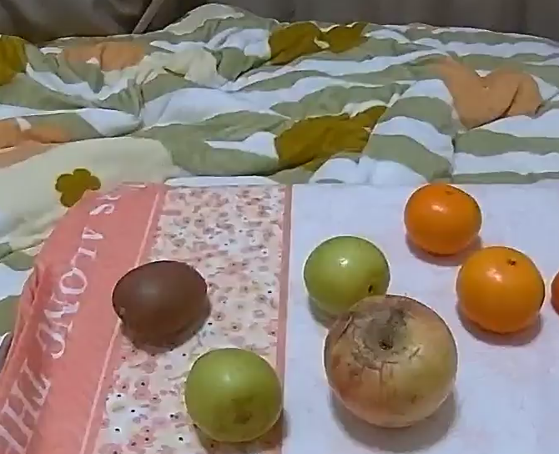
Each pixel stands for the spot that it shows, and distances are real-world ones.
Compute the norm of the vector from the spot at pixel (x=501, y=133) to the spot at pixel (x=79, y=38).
Around 41 inches, point to point.
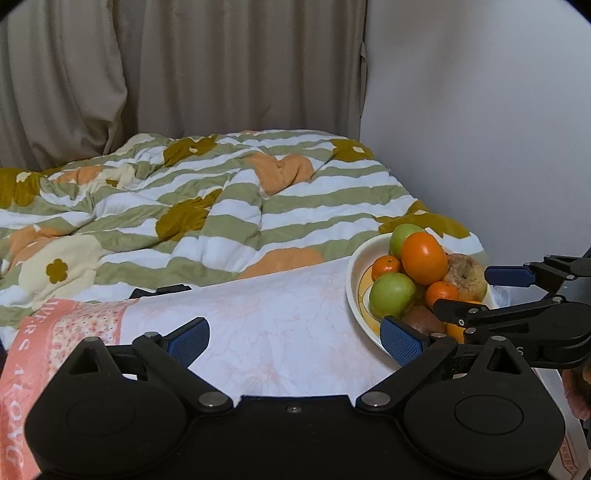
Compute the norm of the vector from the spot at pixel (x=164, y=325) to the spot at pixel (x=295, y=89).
Around 50 inches, point to point.
